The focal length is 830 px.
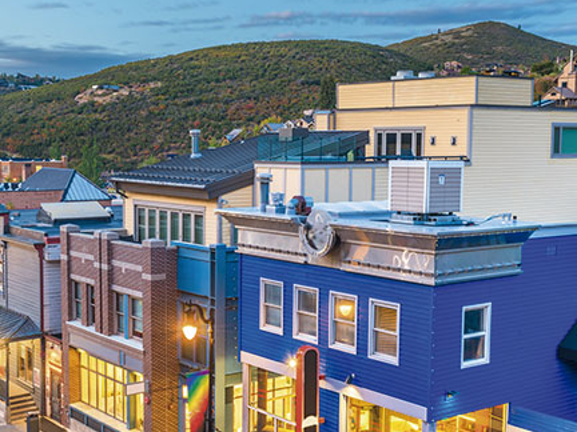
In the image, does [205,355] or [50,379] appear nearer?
[205,355]

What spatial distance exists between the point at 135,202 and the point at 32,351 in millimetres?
8128

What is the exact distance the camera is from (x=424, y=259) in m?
18.9

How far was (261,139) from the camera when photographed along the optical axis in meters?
31.6

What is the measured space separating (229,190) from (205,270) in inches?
142

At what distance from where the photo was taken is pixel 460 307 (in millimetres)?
19477

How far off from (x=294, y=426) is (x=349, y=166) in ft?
35.1

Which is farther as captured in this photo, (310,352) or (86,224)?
(86,224)

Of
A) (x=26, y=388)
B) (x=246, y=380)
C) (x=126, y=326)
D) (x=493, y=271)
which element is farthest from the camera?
(x=26, y=388)

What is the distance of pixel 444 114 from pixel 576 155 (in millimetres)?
6530

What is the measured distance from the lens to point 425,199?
816 inches

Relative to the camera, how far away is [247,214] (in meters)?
23.9

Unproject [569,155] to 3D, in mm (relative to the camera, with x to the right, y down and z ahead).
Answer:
(11458, -2470, 33837)

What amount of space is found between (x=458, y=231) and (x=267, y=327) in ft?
23.7

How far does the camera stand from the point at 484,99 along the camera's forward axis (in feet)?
104

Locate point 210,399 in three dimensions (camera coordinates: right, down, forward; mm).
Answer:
(-2488, 5850, 26263)

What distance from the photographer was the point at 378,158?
104 ft

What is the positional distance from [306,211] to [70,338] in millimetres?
14424

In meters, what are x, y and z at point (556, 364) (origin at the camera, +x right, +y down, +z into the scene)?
(7.22, 4.01, 22.19)

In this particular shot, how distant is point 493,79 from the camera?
103 feet

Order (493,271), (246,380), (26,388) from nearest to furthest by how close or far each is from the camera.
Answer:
(493,271)
(246,380)
(26,388)

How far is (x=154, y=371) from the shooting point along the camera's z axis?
28.4 metres

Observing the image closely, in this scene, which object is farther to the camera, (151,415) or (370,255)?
(151,415)
